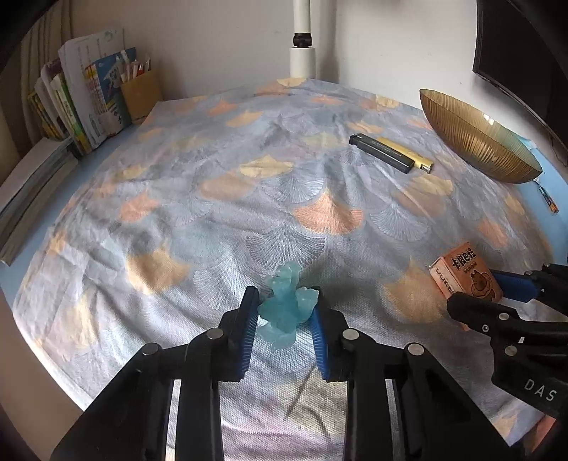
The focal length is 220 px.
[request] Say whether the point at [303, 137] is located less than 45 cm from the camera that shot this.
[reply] yes
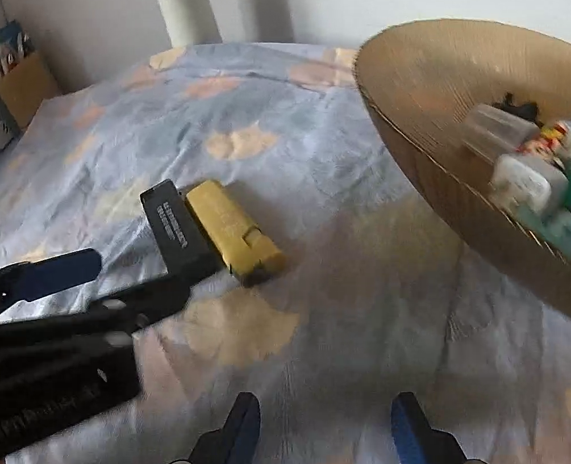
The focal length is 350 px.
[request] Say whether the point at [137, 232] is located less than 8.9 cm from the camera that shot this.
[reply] no
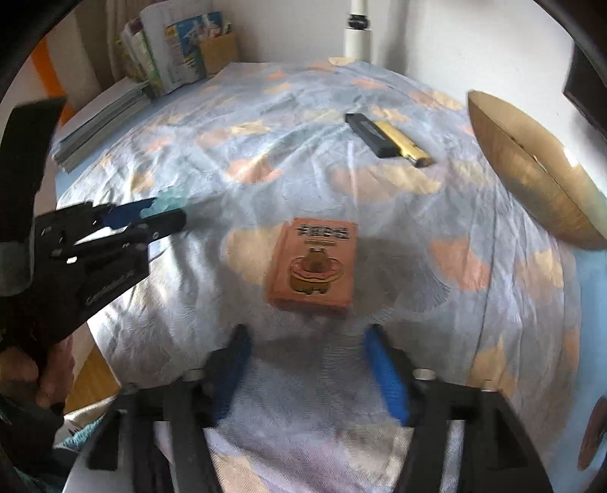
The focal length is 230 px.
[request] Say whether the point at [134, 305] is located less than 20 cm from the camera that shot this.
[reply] yes
